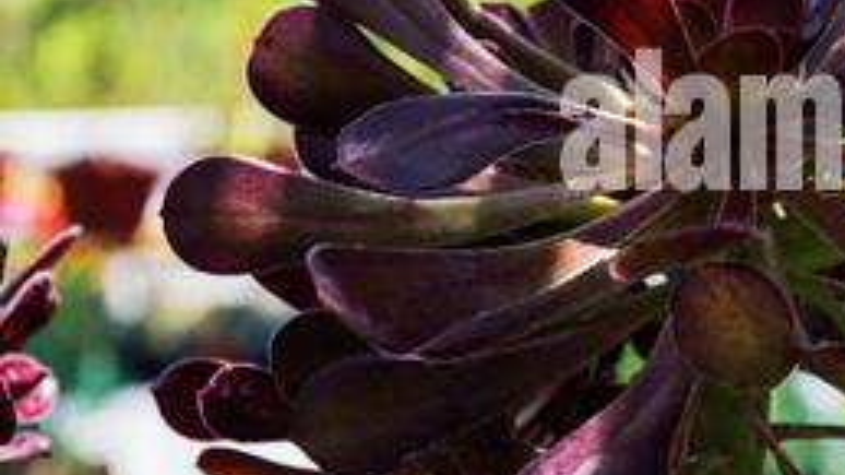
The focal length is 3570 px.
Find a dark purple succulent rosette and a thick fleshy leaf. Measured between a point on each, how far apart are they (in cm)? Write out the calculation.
Dark purple succulent rosette: at (709, 280), depth ≈ 65.1 cm
Thick fleshy leaf: at (325, 214), depth ≈ 68.0 cm
Difference across the image ≈ 7.4 cm
Depth difference = 68.0 − 65.1 = 2.9 cm
Total distance = √(difference across the image² + depth difference²) = √(7.4² + 2.9²) = 7.9 cm
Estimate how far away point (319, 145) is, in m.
0.70
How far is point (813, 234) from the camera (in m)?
0.68
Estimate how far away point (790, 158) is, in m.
0.67
